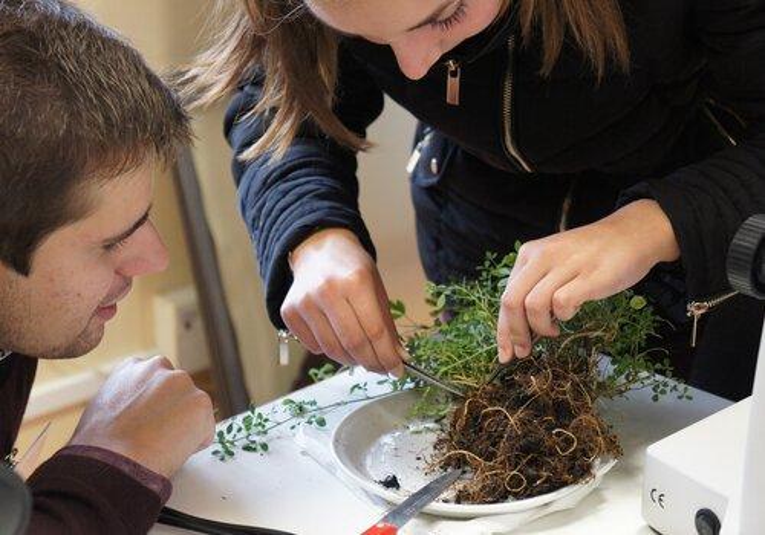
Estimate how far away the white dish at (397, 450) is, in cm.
103.5
